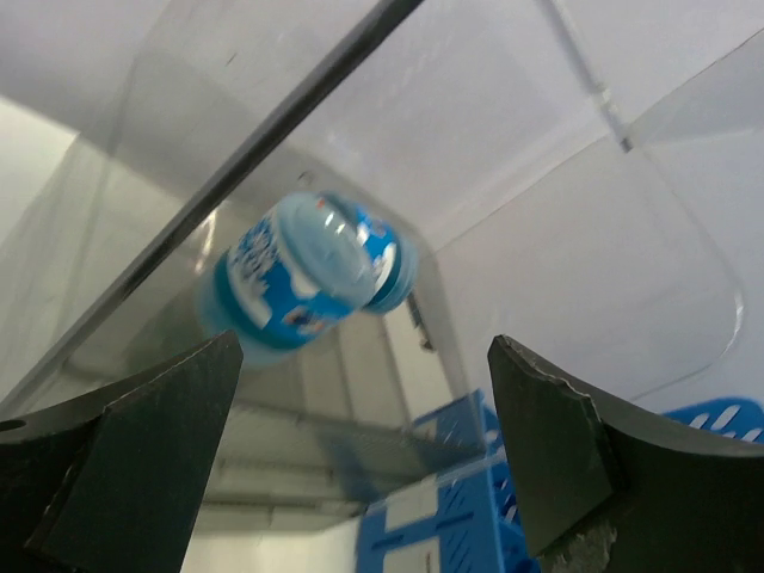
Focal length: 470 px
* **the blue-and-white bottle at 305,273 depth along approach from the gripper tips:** 6 centimetres
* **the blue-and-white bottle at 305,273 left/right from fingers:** 3 centimetres left
